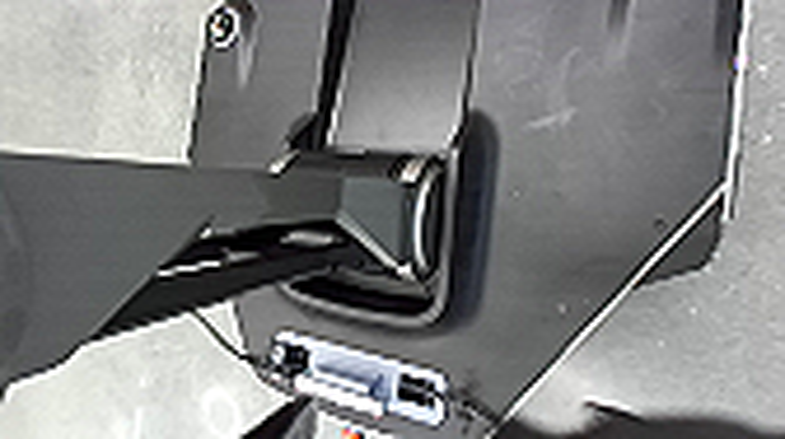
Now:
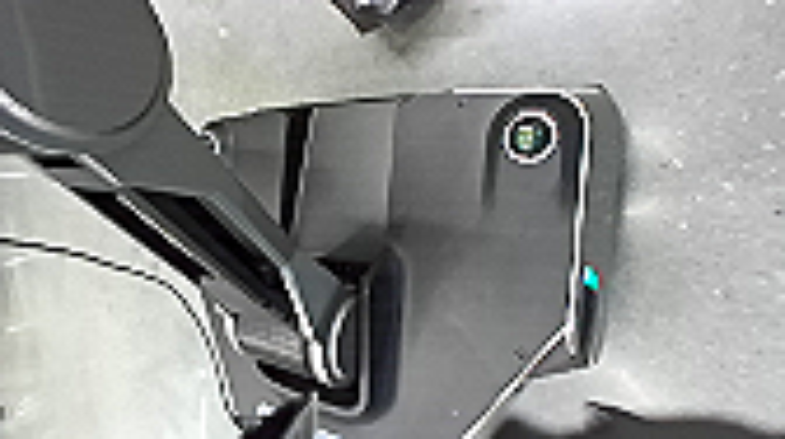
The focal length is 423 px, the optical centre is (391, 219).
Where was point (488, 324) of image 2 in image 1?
[613, 195]
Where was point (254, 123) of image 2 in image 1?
out of view
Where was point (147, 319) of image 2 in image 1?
hidden
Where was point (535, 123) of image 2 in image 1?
out of view
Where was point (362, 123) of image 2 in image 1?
out of view
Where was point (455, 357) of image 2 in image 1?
[567, 239]
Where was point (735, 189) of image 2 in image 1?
out of view
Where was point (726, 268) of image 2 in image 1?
out of view
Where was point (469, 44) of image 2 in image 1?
out of view
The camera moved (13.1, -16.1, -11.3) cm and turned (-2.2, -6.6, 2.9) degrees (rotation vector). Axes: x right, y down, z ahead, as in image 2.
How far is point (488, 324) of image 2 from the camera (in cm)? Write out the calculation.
Match in image 1: (613, 195)
Lens distortion: small
Corrected for the turn = (613, 195) rotated by (2.2, 6.6, -2.9) degrees = (678, 163)
Disparity in x = 678 - 488 = 190 px
Pixels from centre = 678 - 391 = 287 px
Depth = (focal length × move right - pixels from centre × move ahead) / disparity = (423 × 13.1 - 287 × (-11.3)) / 190 = (5541.3 - (-3243.1)) / 190 = 8784.4 / 190 = 46.2 cm
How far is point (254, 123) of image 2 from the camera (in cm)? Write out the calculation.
Match in image 1: out of view, so can't triangulate
Depth by eye ≈ 67.6 cm
